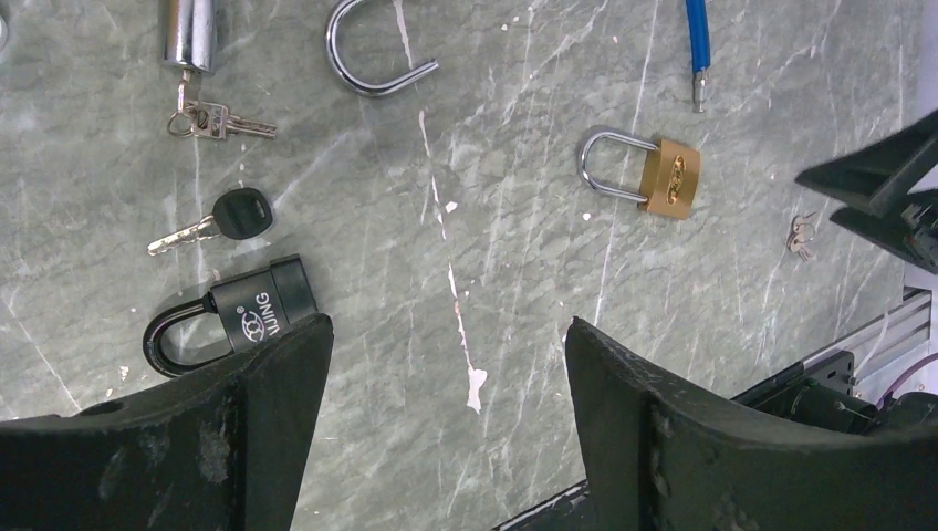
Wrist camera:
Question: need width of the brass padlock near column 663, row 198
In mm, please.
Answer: 47 millimeters

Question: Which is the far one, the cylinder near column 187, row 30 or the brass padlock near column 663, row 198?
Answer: the brass padlock

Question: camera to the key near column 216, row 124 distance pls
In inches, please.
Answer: 9.8 inches

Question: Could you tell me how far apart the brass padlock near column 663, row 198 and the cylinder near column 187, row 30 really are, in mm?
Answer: 329 millimeters

